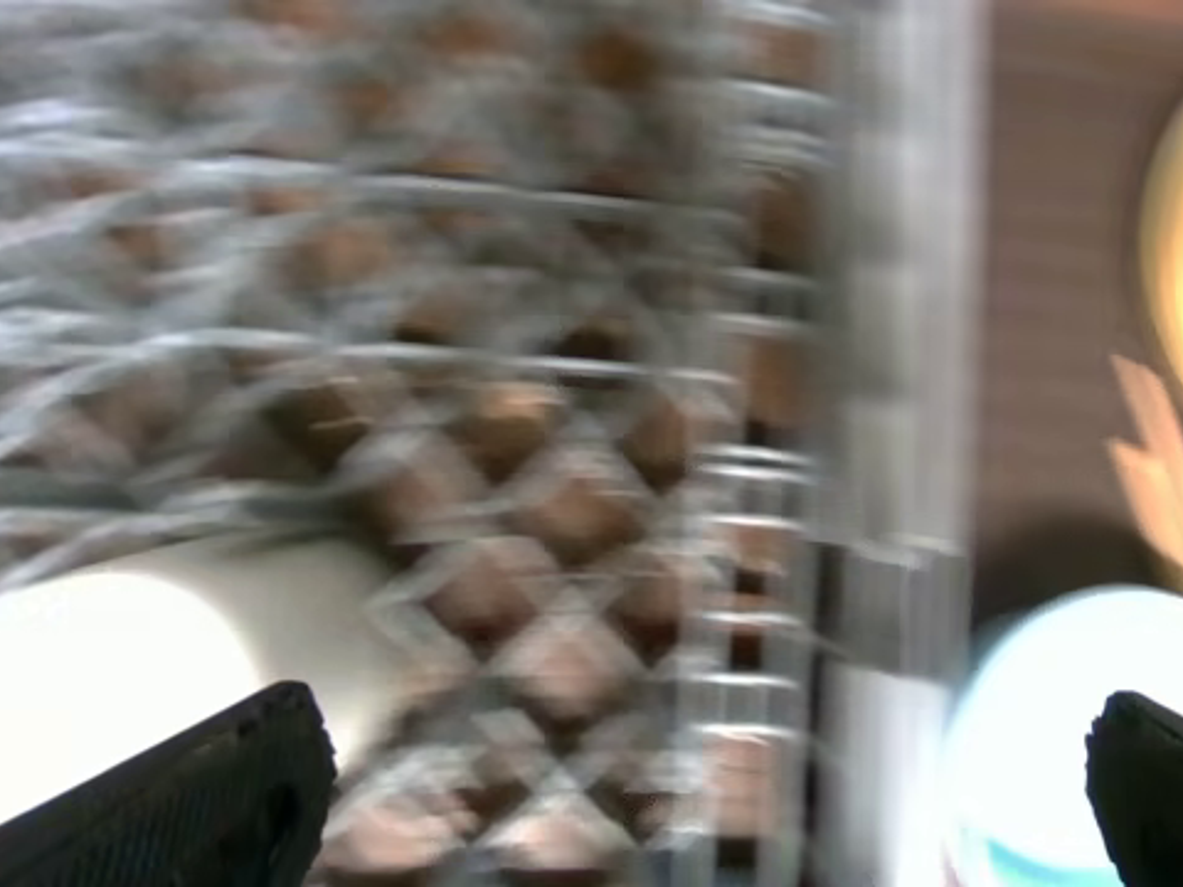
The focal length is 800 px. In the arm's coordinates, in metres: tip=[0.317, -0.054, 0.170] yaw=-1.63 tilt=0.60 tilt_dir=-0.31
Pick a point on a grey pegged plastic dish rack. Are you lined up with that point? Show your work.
Grey pegged plastic dish rack: pixel (284, 208)
Where the gripper would land if lowered vertically: (618, 610)
Offset right in the picture ≈ -0.109 m
Offset up in the picture ≈ 0.127 m
Picture right, in the arm's axes = (cos(yaw), sin(yaw)) = (cos(-1.63), sin(-1.63)) = (-0.059, -0.998)
Picture up, in the arm's axes = (-sin(yaw), cos(yaw)) = (0.998, -0.059)
Move = offset right × picture right + offset up × picture up = -0.109 × (-0.059, -0.998) + 0.127 × (0.998, -0.059) = (0.133, 0.101) m
Goal = tip + move = (0.317, -0.054) + (0.133, 0.101) = (0.450, 0.047) m
Distance to move = √(0.133² + 0.101²) = 0.167 m
Lined up (within 0.02 m)? 0.167 ≥ 0.02, so no
